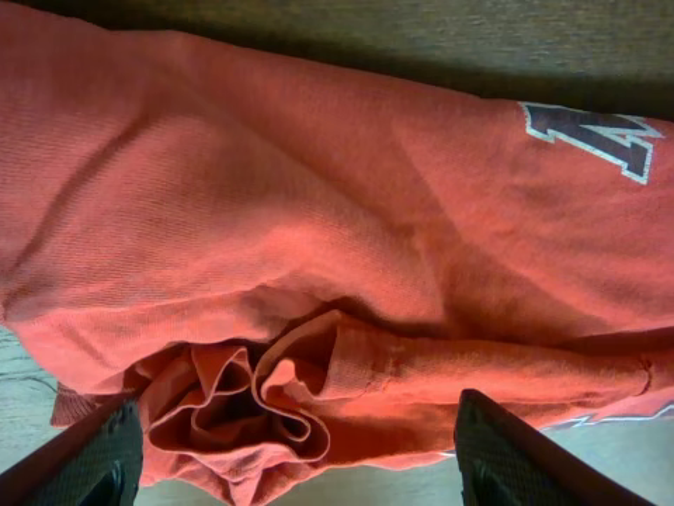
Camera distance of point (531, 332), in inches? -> It's 6.3 inches away.
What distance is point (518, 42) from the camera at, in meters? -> 0.132 meters.
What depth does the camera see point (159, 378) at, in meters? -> 0.150 meters.
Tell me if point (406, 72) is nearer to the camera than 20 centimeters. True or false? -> true
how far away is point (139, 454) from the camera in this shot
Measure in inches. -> 3.6 inches or so.
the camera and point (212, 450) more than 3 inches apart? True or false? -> true
